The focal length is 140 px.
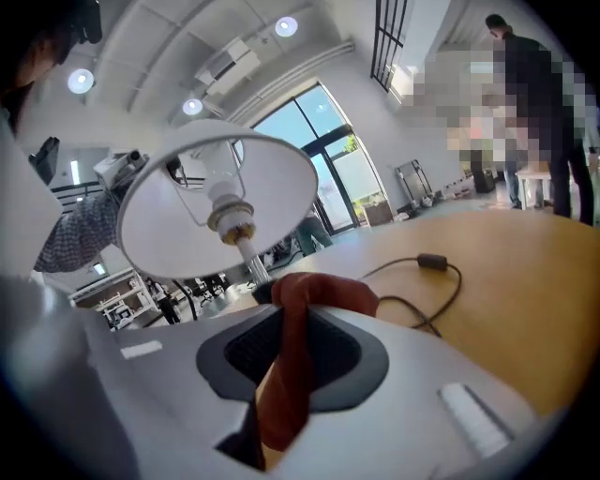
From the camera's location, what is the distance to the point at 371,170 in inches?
119.49

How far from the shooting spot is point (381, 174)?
2756 millimetres

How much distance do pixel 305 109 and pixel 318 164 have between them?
1.642 meters

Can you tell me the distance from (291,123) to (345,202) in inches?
103.91

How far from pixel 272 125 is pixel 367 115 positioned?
8.463 ft

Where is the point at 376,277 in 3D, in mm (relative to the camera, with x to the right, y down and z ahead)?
(168, 91, 275)

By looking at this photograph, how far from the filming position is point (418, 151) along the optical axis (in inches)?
89.11

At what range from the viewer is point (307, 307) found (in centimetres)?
9.7

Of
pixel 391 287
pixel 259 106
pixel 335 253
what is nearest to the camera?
pixel 391 287

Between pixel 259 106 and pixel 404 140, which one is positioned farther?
pixel 259 106

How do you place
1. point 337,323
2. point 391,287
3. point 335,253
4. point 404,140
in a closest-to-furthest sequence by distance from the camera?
point 337,323 → point 391,287 → point 335,253 → point 404,140

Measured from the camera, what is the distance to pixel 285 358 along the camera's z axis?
3.35 inches

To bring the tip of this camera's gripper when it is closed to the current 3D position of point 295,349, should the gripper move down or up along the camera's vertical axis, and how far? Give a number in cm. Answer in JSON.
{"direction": "down", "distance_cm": 3.1}

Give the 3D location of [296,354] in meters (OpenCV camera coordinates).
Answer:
(-0.001, 0.088, 0.086)

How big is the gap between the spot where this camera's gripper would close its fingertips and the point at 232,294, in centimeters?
337.9

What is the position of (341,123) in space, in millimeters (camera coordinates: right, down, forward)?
(1087, -2813, 2895)

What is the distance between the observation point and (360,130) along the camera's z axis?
262.2 cm

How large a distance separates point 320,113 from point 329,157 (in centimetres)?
122.6

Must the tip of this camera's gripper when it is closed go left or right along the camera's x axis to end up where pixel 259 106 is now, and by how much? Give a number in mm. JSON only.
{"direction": "left", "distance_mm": 1057}

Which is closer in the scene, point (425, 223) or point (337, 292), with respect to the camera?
point (337, 292)

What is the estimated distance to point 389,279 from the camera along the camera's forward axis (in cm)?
24.6

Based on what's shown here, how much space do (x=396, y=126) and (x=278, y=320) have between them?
3975mm

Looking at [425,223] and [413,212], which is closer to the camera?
[425,223]

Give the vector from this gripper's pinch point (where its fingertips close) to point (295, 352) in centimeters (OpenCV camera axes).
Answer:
(0.5, 3.3, -1.9)

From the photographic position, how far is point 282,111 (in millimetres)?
3229

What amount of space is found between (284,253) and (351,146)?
3.302 m

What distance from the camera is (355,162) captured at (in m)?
3.114
